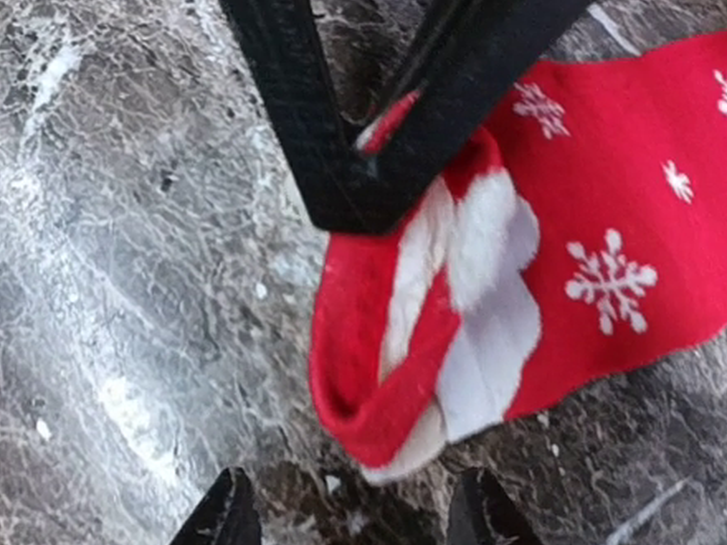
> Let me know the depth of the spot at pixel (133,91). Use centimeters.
That's 13 cm.
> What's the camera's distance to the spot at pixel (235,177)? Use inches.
Its depth is about 5 in.
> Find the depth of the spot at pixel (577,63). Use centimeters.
That's 14 cm.
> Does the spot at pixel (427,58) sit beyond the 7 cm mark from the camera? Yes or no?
yes
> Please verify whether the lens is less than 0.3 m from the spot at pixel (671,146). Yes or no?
yes
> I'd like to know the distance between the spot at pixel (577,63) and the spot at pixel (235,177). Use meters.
0.09 m or so.
